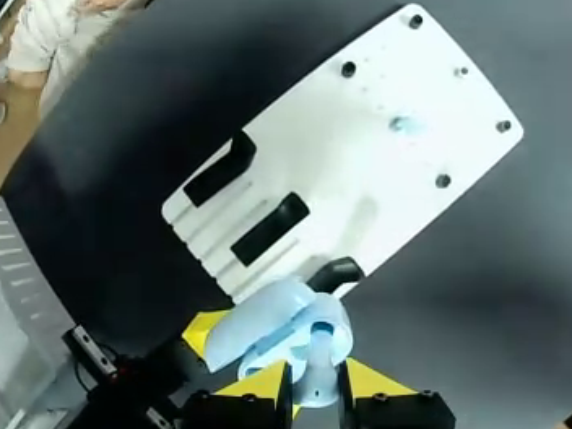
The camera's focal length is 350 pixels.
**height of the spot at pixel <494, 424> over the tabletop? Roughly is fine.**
0 centimetres

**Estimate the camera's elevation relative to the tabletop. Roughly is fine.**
29 centimetres

